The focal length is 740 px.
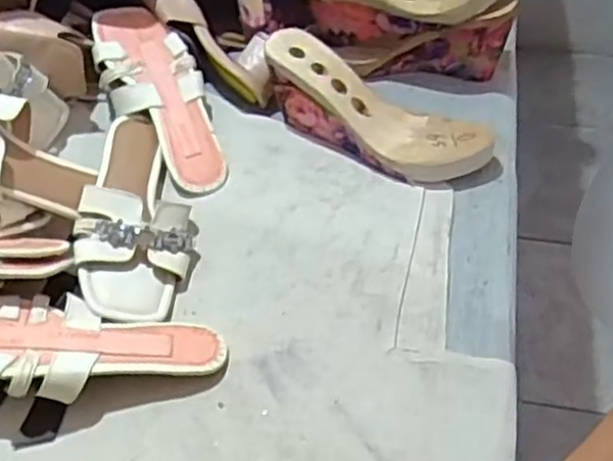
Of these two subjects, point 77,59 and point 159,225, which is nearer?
point 159,225

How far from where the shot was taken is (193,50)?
2.632 feet

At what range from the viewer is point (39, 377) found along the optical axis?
56.5 cm

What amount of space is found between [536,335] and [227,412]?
3.308ft

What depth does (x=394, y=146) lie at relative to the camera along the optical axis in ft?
2.37

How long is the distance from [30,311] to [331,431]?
263 mm

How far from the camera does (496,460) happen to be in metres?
0.54

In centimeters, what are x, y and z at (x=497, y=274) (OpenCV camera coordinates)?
(16.7, 3.8, 64.5)

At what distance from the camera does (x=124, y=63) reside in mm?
772

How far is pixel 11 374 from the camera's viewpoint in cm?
55.9

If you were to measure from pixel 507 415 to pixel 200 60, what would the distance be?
483 mm

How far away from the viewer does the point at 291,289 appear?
2.154 ft

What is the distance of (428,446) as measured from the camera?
549 millimetres

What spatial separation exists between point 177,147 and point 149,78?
0.08 m

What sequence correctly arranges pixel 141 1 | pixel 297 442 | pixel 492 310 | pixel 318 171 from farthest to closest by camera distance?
pixel 141 1, pixel 318 171, pixel 492 310, pixel 297 442

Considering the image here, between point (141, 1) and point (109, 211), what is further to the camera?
point (141, 1)

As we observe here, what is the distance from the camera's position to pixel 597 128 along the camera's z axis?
1.74m

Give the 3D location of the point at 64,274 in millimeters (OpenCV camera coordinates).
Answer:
(-207, 38, 640)

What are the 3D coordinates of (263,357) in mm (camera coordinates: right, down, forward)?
(-36, 105, 614)

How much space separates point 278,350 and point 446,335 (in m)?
0.14

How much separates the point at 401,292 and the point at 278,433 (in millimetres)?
164

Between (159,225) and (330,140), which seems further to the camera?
(330,140)

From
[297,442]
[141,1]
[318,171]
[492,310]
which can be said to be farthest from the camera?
[141,1]
